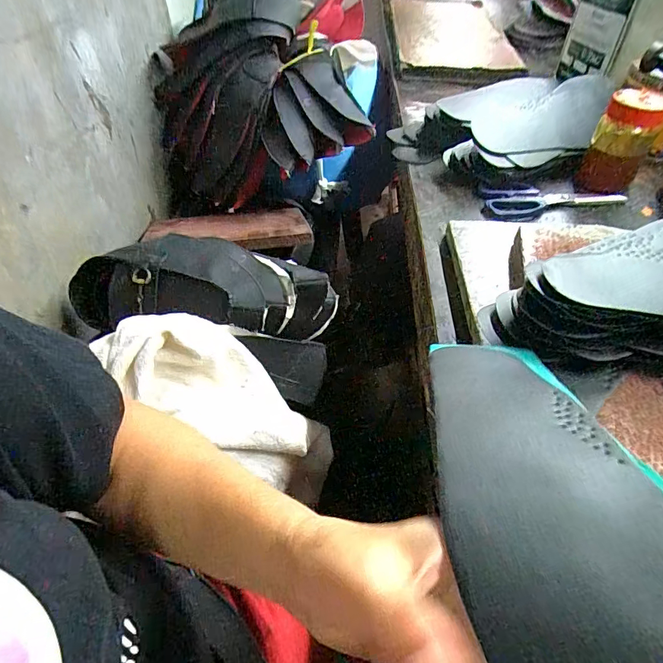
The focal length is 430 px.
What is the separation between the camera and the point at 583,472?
0.20 metres

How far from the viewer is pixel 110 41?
734mm

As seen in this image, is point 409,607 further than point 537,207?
No

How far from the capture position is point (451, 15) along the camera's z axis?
1105 millimetres

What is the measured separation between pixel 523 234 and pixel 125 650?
0.47 meters

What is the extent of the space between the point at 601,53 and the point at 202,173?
29.90 inches

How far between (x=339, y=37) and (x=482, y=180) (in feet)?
1.74

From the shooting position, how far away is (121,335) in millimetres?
438

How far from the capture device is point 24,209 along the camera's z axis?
522 mm

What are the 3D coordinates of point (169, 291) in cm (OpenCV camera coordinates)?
(-19.5, -4.8, 52.1)

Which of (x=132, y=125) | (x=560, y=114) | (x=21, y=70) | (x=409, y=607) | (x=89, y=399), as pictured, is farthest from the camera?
(x=132, y=125)

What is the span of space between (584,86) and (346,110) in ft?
1.21

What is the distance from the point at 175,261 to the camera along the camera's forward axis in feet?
1.74

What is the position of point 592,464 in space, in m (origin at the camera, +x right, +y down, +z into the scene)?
(0.119, 0.061, 0.198)

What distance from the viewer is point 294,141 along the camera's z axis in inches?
28.33

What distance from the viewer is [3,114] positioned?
482mm

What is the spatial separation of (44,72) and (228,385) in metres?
0.46

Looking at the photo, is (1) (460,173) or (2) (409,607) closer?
(2) (409,607)

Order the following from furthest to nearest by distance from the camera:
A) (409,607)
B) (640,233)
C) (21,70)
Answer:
(21,70)
(640,233)
(409,607)

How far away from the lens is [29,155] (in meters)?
0.53

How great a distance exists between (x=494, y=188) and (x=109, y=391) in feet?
1.66

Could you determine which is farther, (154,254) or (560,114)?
(560,114)

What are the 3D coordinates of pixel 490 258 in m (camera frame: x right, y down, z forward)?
(0.167, -0.077, 0.453)
